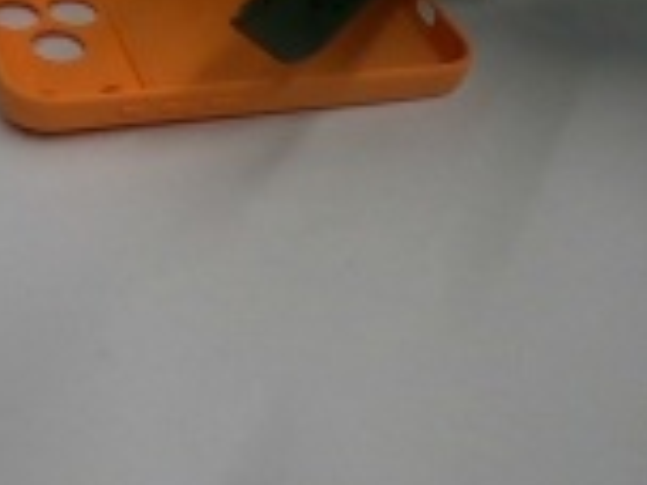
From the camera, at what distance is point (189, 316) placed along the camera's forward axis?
0.748 feet

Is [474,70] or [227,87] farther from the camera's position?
[474,70]

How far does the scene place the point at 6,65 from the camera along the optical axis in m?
0.27

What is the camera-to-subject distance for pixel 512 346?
251mm

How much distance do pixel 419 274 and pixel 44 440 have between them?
0.11 meters

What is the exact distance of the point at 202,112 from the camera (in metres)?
0.28

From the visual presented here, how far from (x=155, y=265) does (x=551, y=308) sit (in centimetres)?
10.6

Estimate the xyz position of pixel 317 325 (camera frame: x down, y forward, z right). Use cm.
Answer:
(2.1, 23.8, -0.2)

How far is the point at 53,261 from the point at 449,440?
105 mm

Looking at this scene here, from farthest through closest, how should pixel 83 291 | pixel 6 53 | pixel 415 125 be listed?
pixel 415 125 → pixel 6 53 → pixel 83 291

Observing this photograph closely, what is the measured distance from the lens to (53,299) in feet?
0.72

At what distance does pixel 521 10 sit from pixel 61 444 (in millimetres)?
242

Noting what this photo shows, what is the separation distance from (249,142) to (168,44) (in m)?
0.05

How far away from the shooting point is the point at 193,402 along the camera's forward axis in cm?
21.1

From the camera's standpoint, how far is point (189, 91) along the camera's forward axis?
27.1 centimetres

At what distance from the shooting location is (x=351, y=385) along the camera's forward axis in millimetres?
228

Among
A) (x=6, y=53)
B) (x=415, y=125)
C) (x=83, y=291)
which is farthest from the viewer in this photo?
(x=415, y=125)

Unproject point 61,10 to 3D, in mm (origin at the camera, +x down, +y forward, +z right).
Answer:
(-76, 298, -85)

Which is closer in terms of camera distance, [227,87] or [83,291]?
[83,291]

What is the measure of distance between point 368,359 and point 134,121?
0.318ft

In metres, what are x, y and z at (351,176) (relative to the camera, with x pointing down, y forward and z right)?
(-0.019, 0.279, 0.007)

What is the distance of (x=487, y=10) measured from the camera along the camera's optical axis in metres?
0.36

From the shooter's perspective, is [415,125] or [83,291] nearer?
[83,291]
